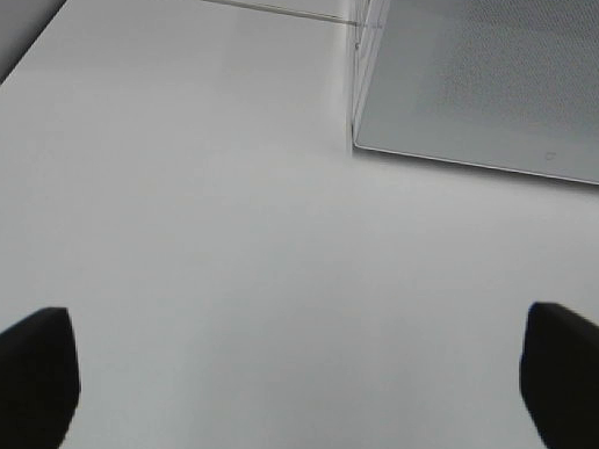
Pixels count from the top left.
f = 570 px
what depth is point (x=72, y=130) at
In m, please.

0.508m.

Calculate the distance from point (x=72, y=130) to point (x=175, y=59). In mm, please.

My estimate is 140mm.

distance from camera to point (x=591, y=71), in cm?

It's about 42.7cm away.

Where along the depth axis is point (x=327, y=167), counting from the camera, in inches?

The camera is 20.1in from point (x=327, y=167).

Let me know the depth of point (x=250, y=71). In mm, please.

590mm from the camera.

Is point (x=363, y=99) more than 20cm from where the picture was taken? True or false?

True

